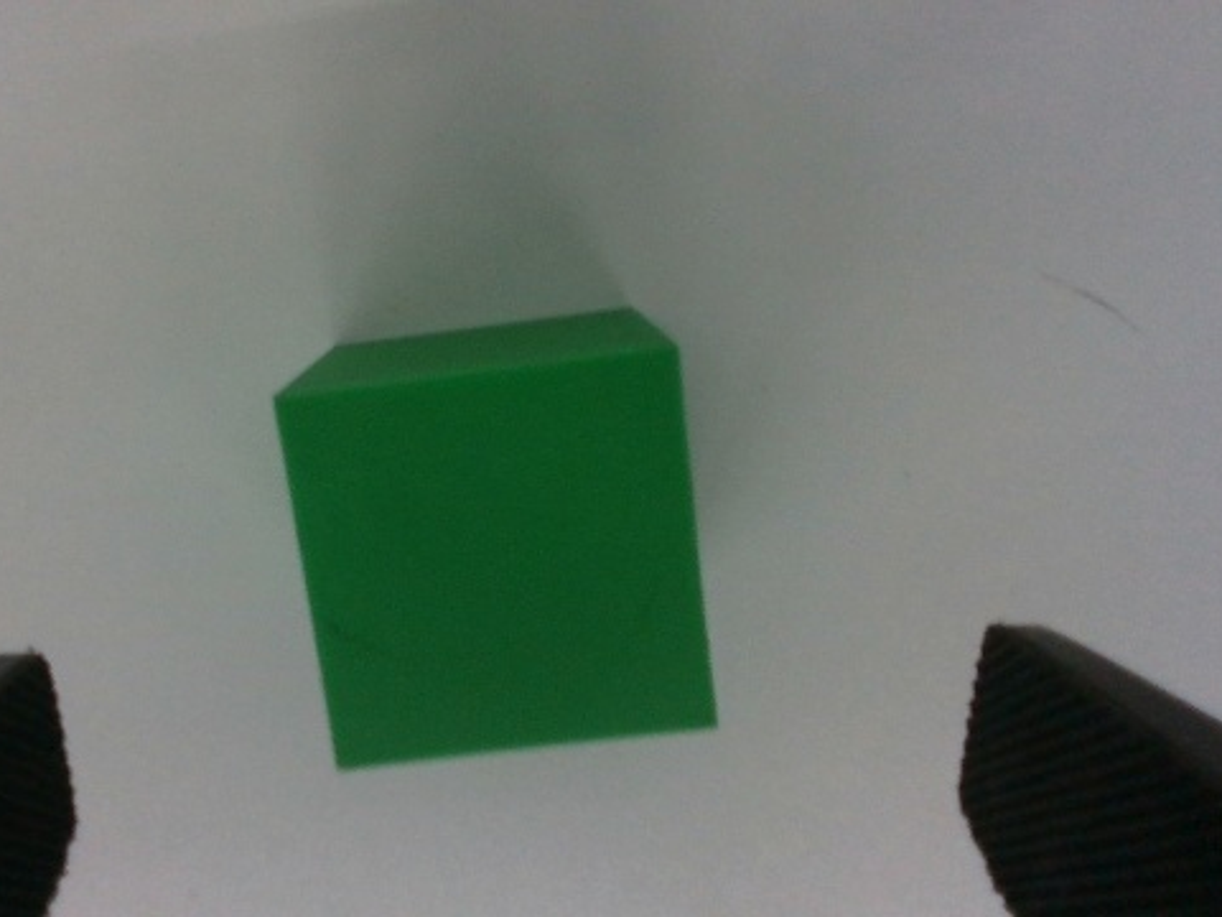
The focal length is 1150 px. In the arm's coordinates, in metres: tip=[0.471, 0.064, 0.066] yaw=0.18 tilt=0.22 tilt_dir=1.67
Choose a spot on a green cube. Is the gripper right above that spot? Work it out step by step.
Green cube: at (490, 467)
Spot straight below the gripper: (518, 699)
Error right in the picture ≈ -0.004 m
Error up in the picture ≈ 0.029 m
Picture right, in the arm's axes = (cos(yaw), sin(yaw)) = (cos(0.18), sin(0.18)) = (0.984, 0.179)
Picture up, in the arm's axes = (-sin(yaw), cos(yaw)) = (-0.179, 0.984)
Move = error right × picture right + error up × picture up = -0.004 × (0.984, 0.179) + 0.029 × (-0.179, 0.984) = (-0.009, 0.028) m
New position = tip + move = (0.471, 0.064) + (-0.009, 0.028) = (0.462, 0.092) m
Length of the move = √((-0.009)² + 0.028²) = 0.029 m
Lined up (within 0.02 m)? 0.029 ≥ 0.02, so no
